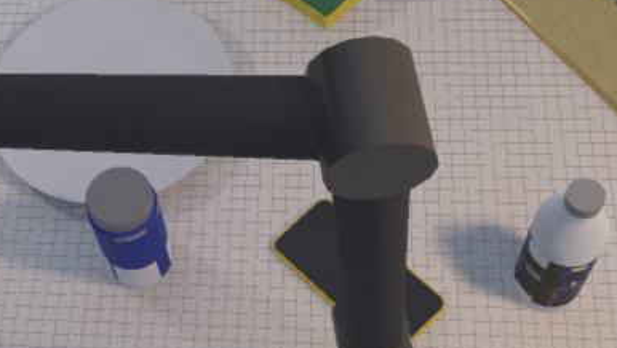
Out of the spot at pixel (x=341, y=85) and the jar located at (x=128, y=225), which one is the farther away?
Looks like the jar located at (x=128, y=225).
Please tell me the depth of the spot at pixel (x=176, y=11) as seen from the camera. Answer in cm. Round it.
I'd say 118 cm.
Order the spot at pixel (x=88, y=193) and the spot at pixel (x=75, y=185) by distance to the camera: which is closest?
I'd say the spot at pixel (x=88, y=193).
How far apart are the jar located at (x=128, y=225) and the spot at pixel (x=88, y=193) in real space, point to point in cm? Round it.
5 cm or so.
